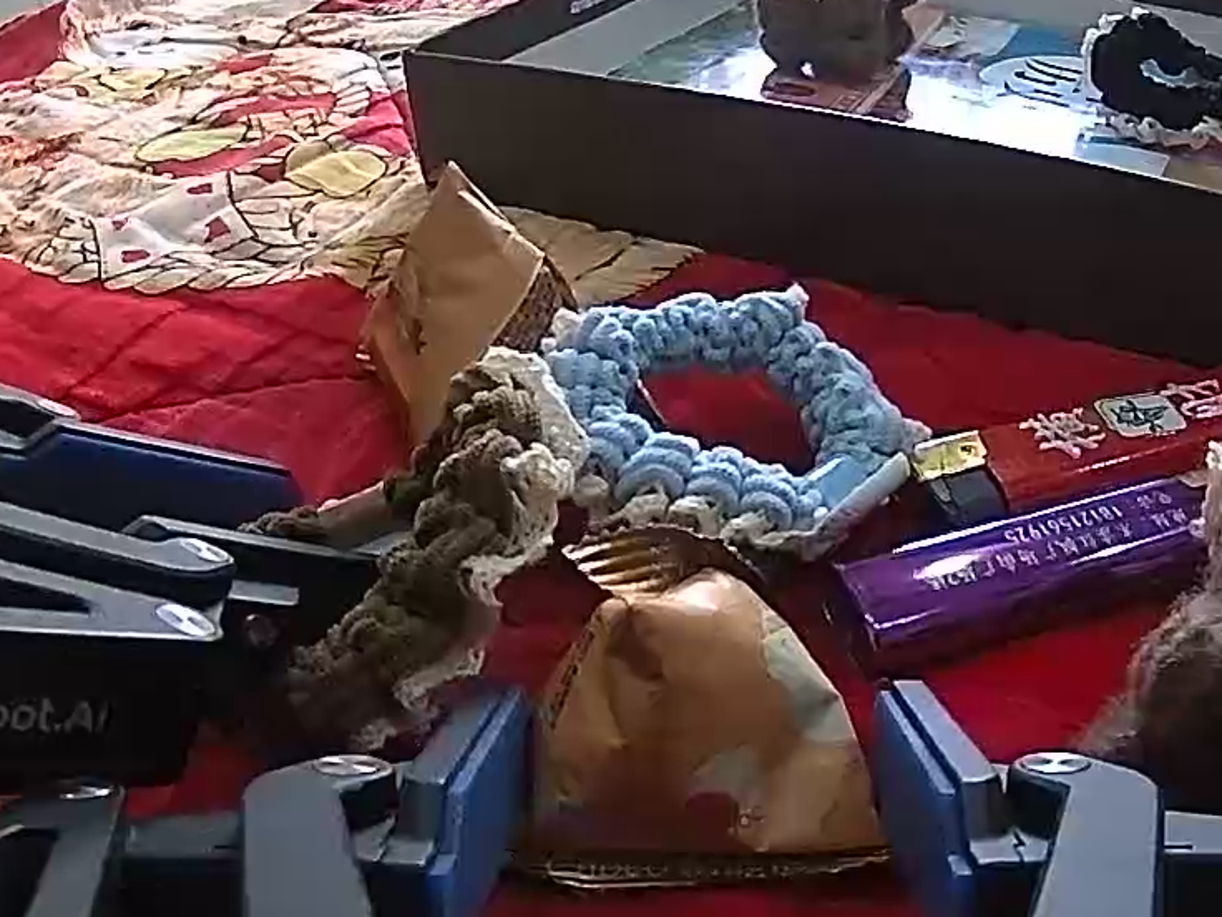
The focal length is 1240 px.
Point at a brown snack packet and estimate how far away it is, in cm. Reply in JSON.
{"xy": [467, 289], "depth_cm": 22.0}
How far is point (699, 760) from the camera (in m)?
0.145
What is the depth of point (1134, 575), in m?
0.193
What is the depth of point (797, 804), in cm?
14.6
